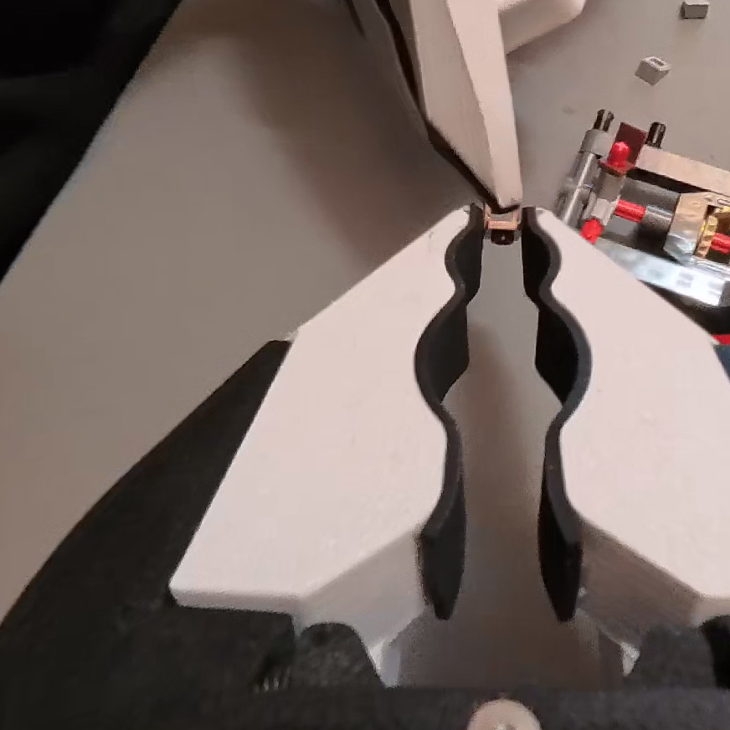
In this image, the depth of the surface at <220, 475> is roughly 3.2 inches.
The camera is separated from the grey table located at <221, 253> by 8.6 inches.
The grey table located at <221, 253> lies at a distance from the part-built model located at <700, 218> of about 5.6 inches.
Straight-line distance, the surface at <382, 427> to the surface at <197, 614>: 1.0 inches.
